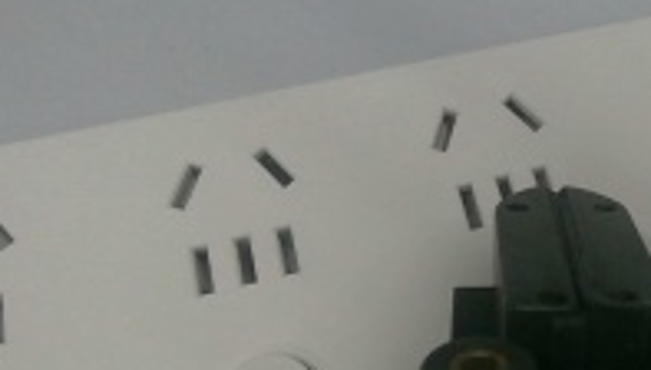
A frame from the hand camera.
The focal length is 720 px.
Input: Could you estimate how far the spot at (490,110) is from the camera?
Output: About 118 millimeters.
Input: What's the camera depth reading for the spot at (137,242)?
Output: About 115 millimeters.
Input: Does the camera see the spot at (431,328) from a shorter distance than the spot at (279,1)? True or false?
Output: True.
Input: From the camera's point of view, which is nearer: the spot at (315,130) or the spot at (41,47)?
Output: The nearer one is the spot at (315,130).
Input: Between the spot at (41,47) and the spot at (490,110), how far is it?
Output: About 99 millimeters.
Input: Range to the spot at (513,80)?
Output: Estimated at 120 millimeters.
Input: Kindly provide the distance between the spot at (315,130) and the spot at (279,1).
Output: Looks like 55 millimeters.
